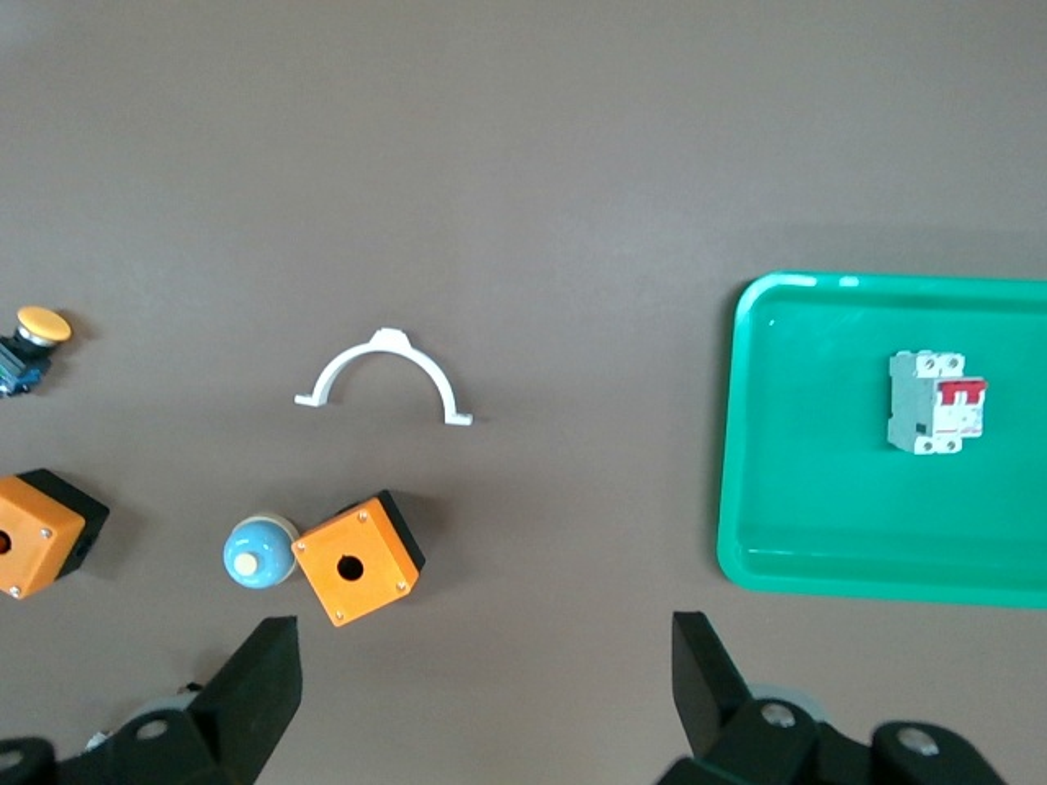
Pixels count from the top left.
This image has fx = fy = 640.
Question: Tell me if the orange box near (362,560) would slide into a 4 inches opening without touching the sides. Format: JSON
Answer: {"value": true}

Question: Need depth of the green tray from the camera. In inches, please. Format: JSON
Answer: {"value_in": 21.3}

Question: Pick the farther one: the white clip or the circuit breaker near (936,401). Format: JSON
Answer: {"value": "white clip"}

